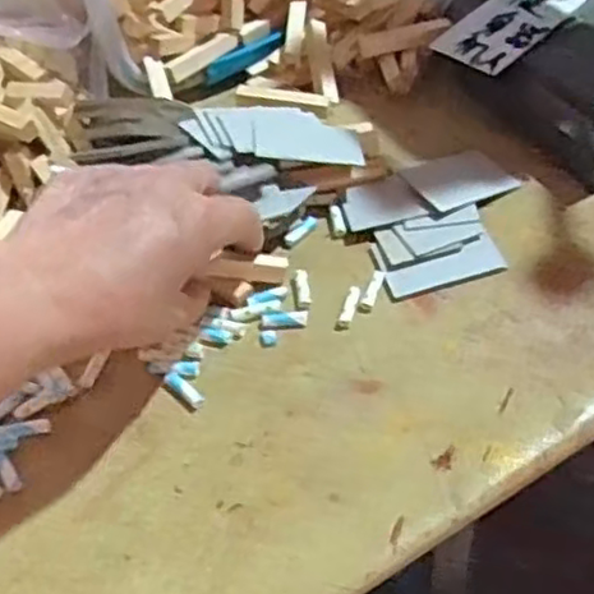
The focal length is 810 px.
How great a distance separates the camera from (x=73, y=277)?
1.009ft

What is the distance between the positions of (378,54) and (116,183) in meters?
0.251

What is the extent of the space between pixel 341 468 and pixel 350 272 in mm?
115

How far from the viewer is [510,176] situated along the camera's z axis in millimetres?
464

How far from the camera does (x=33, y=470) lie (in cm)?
36.8

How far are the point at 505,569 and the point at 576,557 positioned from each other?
94 mm

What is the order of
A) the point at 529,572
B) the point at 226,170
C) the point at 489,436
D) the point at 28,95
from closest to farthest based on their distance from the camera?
the point at 489,436, the point at 226,170, the point at 28,95, the point at 529,572

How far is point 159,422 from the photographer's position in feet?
1.252

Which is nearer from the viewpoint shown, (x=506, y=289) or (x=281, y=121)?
(x=506, y=289)

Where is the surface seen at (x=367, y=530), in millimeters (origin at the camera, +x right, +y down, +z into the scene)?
(29, 97, 334)

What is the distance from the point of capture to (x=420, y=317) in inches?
16.03

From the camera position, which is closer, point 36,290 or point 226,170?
point 36,290

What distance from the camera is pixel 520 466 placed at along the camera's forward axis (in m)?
0.346

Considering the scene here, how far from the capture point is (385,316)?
410 millimetres

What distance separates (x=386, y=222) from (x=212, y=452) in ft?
0.528

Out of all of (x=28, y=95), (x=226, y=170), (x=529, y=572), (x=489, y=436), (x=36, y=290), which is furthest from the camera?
(x=529, y=572)

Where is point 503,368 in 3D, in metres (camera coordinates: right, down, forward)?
(0.098, 0.034, 0.381)

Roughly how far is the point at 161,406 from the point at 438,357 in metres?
0.135

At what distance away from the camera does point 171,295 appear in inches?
13.69

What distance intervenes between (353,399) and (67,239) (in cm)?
14.9

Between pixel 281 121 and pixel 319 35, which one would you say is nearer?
pixel 281 121

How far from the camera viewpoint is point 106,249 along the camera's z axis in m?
0.320

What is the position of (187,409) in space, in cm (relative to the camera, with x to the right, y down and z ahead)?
(-5.2, 5.3, 38.3)
